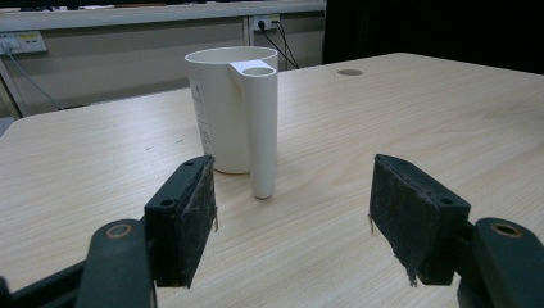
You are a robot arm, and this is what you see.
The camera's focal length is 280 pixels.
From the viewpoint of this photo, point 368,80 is 49.7 cm away.
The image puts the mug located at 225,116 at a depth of 22.3 cm.
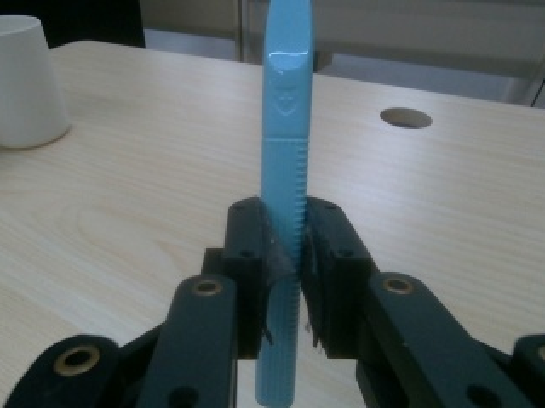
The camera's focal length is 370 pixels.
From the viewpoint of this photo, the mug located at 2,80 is 28.3 cm away.
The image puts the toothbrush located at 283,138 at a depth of 8.0 cm.
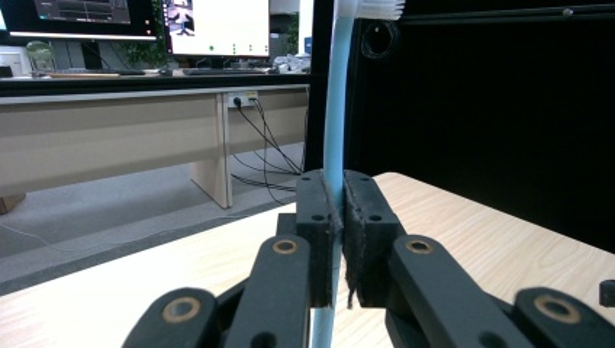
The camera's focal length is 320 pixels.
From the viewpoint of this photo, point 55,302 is 34.3 cm away.
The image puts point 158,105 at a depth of 146.0 cm.
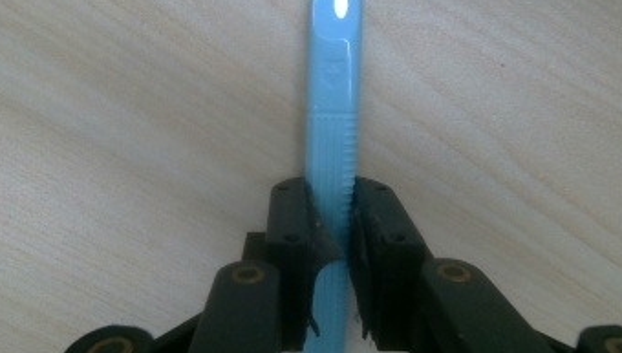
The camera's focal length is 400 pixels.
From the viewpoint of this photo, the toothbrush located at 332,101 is 8.0 cm away.
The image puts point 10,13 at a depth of 10.1 cm.
